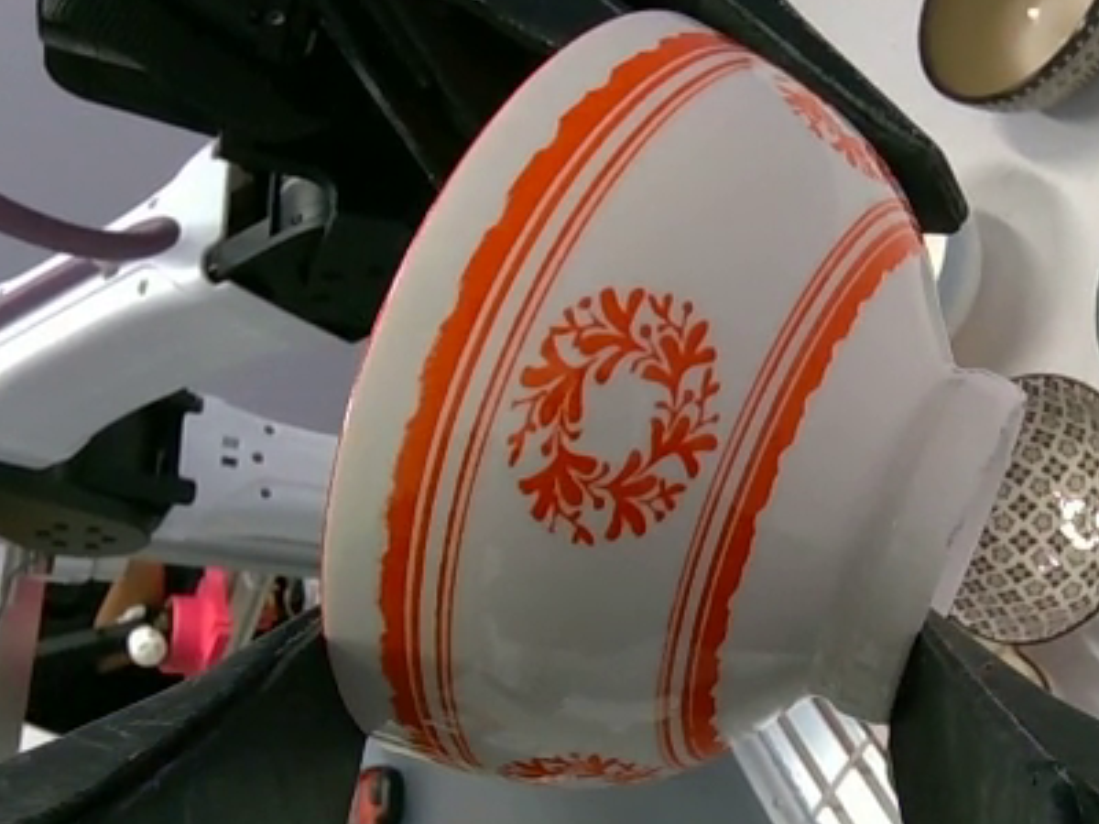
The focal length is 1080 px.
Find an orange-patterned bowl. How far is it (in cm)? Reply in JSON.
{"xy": [674, 462], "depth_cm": 11.7}
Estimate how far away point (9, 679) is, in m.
1.059
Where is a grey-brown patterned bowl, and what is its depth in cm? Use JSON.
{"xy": [1026, 9], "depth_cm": 55.3}
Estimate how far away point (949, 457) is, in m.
0.131
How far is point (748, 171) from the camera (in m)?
0.124
